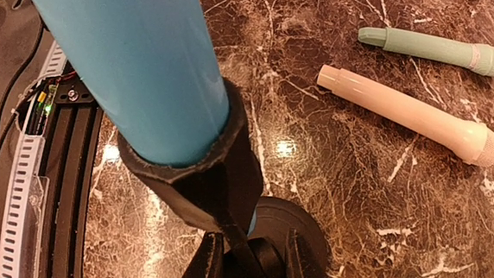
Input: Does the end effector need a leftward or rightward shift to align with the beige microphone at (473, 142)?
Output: right
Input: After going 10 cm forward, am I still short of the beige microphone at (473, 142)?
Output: yep
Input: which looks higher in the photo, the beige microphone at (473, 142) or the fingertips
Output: the beige microphone at (473, 142)
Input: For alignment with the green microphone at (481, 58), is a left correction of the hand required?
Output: nope
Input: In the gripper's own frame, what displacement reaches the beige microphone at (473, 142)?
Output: right 0.235 m, down 0.068 m and forward 0.147 m
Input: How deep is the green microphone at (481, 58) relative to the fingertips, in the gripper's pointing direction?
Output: 0.249 m
